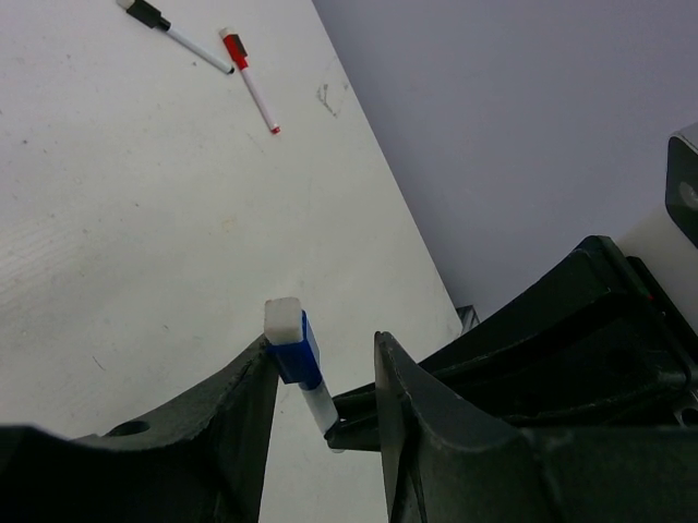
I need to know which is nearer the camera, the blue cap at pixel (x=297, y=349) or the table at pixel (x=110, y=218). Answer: The blue cap
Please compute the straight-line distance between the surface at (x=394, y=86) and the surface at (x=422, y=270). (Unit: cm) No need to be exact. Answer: 29 centimetres
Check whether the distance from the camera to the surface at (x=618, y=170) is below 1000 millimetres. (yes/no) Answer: Yes
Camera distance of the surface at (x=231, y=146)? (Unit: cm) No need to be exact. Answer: 41 centimetres
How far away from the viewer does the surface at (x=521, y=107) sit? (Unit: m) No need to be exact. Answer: 0.60 metres
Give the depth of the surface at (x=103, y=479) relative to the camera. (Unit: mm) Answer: 43 millimetres
